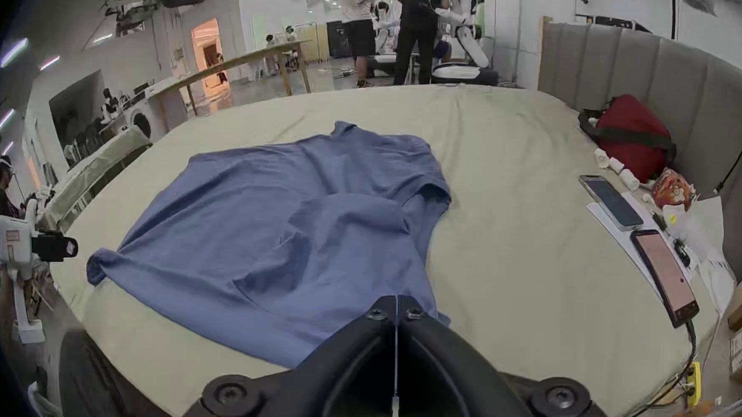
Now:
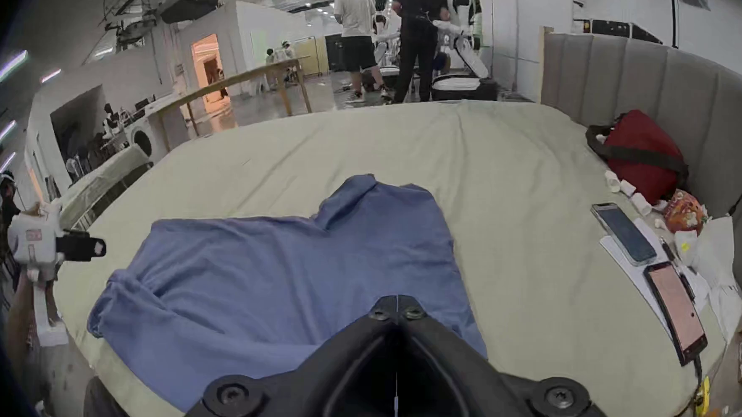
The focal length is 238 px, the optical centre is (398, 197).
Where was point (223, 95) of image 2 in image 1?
[222, 81]
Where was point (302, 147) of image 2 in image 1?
[303, 121]
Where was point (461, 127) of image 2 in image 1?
[458, 106]
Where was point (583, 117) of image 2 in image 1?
[578, 103]
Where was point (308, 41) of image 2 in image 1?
[309, 27]
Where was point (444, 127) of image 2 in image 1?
[440, 106]
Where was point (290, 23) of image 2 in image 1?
[291, 9]
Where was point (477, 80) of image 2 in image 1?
[476, 69]
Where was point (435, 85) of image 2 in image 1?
[435, 73]
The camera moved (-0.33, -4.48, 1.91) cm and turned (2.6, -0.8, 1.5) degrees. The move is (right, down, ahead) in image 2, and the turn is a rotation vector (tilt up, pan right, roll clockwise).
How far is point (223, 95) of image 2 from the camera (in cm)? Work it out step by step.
In image 1: (222, 81)
Lens distortion: too large to triangulate
Depth by eye: about 604.3 cm
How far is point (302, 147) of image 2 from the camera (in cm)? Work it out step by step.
In image 1: (303, 121)
Lens distortion: too large to triangulate
Depth by eye: about 64.8 cm
